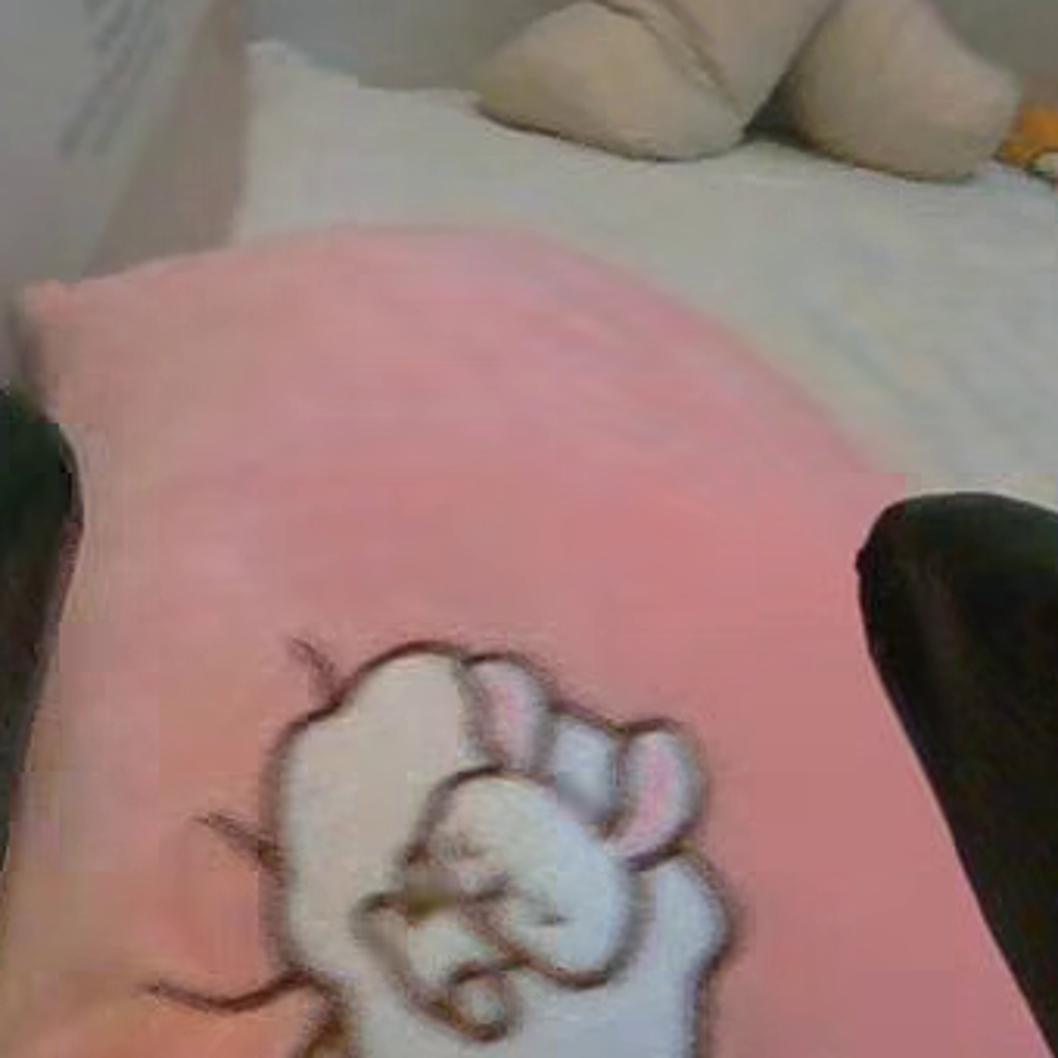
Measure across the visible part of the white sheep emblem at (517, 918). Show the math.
Real size ~ 7.1 cm
Endpoints: (258, 855), (717, 968)
Apparent size = sqrt((717 - 258)**2 + (968 - 855)**2) = 473 px
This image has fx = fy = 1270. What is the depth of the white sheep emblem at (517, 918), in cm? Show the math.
Depth = focal length * real size / apparent size = 1270 * 7.1 / 473 = 19.1 cm
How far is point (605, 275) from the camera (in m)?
0.381
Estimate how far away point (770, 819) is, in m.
0.201
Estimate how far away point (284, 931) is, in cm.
18.9
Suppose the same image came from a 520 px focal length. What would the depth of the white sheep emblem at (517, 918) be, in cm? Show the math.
Depth = focal length * real size / apparent size = 520 * 7.1 / 473 = 7.8 cm
